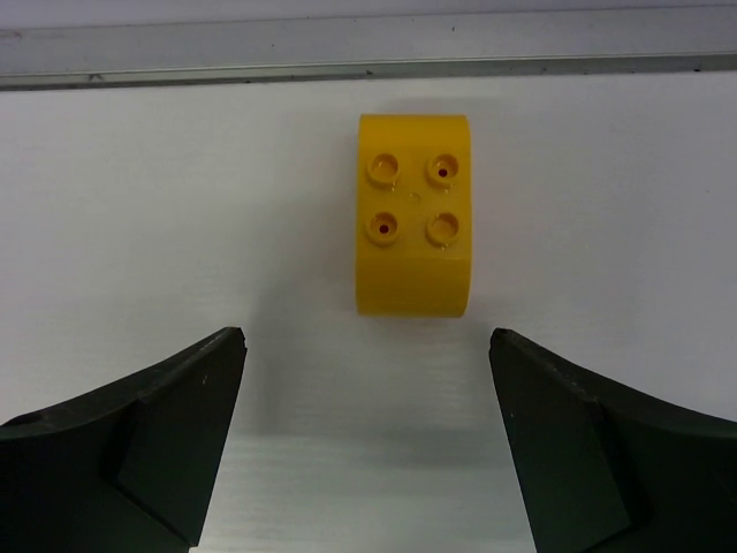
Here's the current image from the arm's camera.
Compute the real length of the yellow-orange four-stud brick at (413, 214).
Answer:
5.9 cm
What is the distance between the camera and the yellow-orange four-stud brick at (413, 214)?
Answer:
12.6 cm
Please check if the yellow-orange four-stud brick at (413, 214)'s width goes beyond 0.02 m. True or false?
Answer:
true
